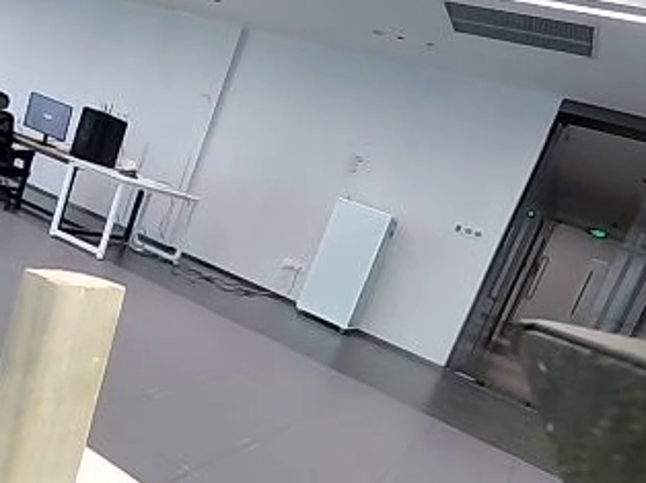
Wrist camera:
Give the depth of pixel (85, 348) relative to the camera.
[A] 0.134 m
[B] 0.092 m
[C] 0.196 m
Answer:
C
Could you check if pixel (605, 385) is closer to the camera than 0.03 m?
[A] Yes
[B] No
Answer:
B
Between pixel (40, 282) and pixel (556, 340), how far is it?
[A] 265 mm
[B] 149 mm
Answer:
B
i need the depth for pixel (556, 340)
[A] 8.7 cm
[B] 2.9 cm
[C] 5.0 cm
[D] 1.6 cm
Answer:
A
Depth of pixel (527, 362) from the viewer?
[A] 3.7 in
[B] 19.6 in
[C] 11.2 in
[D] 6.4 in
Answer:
A
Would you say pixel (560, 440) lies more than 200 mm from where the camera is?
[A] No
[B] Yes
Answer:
A
